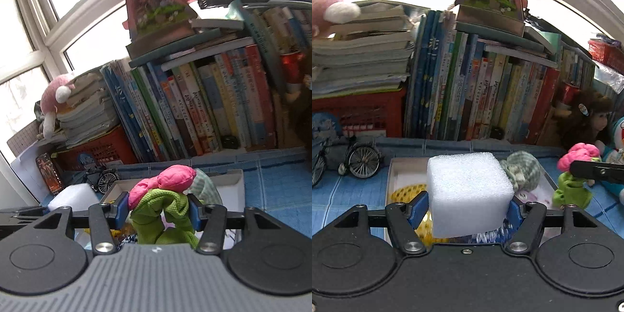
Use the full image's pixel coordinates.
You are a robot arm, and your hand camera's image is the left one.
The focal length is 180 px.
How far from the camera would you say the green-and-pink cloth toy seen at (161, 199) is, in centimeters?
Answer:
12.2 centimeters
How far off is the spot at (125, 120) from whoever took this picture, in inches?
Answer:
17.3 inches
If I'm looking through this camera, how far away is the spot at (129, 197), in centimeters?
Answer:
12.6 centimeters
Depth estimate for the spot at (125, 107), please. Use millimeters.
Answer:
415 millimeters
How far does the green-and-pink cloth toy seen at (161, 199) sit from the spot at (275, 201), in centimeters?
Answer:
22.2 centimeters
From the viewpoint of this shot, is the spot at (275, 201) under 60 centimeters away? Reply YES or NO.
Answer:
YES
